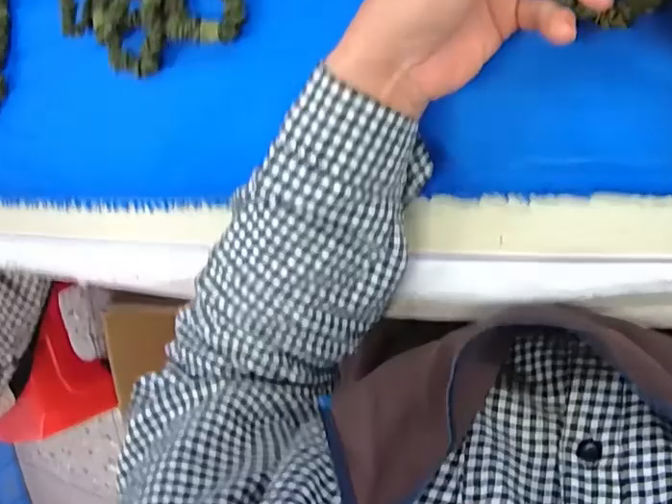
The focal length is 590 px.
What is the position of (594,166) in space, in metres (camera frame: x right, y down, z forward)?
(0.134, -0.045, 0.286)

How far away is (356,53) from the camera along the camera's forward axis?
0.246 metres

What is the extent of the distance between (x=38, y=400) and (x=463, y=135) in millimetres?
1012

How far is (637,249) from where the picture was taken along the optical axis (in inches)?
11.21

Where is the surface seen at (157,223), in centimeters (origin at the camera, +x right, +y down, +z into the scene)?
(-12.8, -1.8, 40.8)

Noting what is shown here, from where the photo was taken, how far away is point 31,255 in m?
0.485

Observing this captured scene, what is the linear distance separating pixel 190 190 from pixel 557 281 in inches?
9.74

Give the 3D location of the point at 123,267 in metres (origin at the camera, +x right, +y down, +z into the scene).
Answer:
(-0.164, 0.013, 0.432)

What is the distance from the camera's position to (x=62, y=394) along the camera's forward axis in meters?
1.032

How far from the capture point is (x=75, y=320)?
1673 mm

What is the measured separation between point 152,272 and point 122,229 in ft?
0.133

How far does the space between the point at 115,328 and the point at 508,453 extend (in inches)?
38.26

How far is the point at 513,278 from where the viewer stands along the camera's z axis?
1.033 ft

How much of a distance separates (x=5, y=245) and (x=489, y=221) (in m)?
0.445

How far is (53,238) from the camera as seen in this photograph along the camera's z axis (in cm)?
46.4

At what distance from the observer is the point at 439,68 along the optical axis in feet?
0.825

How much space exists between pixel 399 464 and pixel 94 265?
0.316 m

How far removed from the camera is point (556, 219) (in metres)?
0.300
